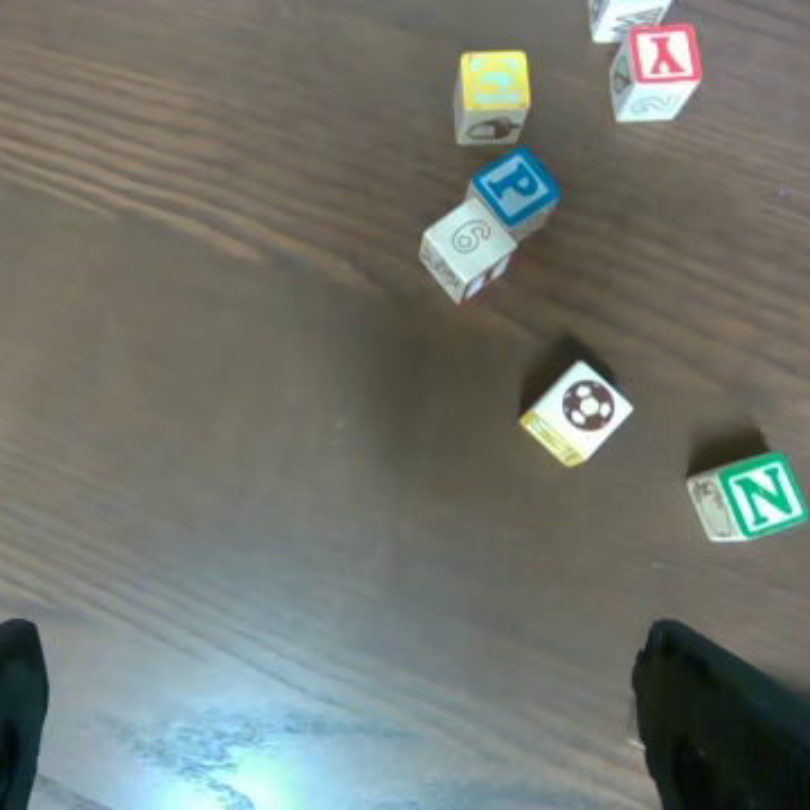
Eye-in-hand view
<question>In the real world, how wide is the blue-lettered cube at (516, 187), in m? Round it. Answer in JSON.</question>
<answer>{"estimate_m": 0.04}</answer>
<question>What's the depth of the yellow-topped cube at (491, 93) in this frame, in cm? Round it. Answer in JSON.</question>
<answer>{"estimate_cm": 33}</answer>
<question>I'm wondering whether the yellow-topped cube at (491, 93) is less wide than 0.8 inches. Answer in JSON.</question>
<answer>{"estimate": false}</answer>
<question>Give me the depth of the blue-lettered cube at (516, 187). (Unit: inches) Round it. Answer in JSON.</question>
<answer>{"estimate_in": 13}</answer>
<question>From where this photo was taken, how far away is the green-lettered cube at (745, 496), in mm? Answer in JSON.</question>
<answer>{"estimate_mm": 293}</answer>
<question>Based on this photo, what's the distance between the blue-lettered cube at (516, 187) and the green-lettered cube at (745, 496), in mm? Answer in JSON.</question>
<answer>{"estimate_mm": 161}</answer>
